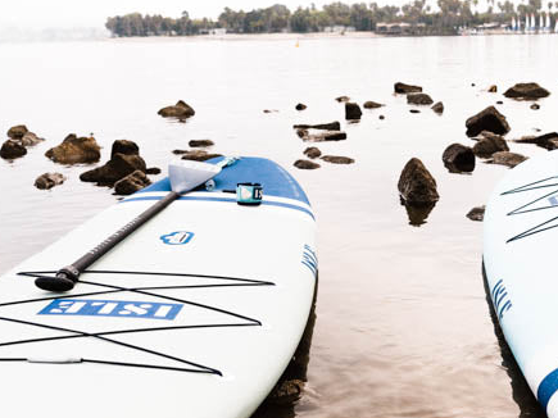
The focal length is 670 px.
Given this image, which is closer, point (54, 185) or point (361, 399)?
point (361, 399)

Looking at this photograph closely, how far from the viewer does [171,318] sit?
3.95 meters

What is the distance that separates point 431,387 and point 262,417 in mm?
1170

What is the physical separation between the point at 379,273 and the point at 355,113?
12.5m

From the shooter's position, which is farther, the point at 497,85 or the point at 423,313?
the point at 497,85

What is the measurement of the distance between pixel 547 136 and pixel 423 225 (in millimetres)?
6161

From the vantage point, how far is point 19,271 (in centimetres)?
491

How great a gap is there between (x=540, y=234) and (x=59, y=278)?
3.53m

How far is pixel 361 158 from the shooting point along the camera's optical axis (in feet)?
42.2

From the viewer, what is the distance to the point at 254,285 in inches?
181

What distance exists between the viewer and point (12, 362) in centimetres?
351

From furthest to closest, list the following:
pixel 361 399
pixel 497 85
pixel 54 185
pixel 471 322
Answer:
pixel 497 85
pixel 54 185
pixel 471 322
pixel 361 399

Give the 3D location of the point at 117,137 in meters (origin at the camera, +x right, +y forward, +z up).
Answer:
(-3.86, 17.62, 1.68)

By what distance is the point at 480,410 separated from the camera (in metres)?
4.06

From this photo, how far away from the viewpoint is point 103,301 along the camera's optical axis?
4.16 meters

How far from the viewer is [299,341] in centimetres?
474

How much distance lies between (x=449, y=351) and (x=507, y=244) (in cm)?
113

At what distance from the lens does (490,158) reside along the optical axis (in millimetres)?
11773

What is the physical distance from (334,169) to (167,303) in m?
8.02

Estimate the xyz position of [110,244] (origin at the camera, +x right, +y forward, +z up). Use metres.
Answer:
(-1.18, 5.09, -0.27)

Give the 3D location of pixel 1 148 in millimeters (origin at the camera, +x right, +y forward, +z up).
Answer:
(-5778, 15614, 1216)

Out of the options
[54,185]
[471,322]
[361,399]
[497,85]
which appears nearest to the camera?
[361,399]
